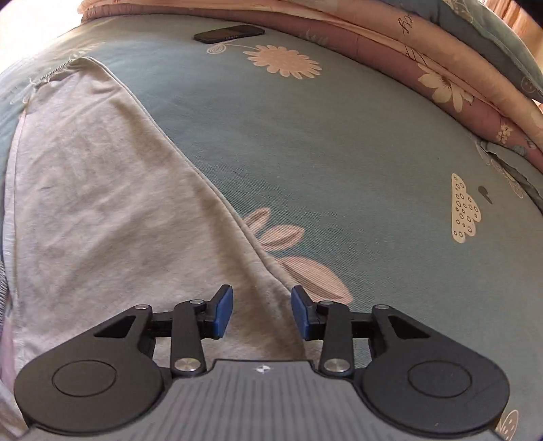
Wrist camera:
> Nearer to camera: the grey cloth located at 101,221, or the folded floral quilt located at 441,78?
the grey cloth
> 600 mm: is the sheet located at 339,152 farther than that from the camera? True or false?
false
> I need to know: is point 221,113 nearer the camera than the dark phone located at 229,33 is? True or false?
true
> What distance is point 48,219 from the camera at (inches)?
7.0 in
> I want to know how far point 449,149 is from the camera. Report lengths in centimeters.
30.8 cm
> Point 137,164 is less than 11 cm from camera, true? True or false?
false
